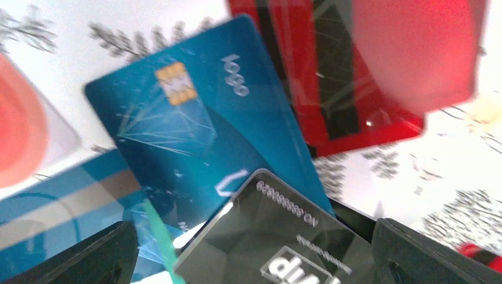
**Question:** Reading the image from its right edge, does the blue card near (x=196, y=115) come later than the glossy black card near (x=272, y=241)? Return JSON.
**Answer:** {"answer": "yes"}

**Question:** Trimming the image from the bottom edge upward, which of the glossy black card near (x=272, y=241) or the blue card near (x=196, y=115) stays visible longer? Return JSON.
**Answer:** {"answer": "the blue card"}

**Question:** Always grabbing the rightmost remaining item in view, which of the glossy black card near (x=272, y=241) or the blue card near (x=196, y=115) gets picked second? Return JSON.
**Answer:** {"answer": "the blue card"}

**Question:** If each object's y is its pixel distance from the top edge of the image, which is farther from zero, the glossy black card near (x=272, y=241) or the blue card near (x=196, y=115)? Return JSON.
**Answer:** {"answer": "the glossy black card"}

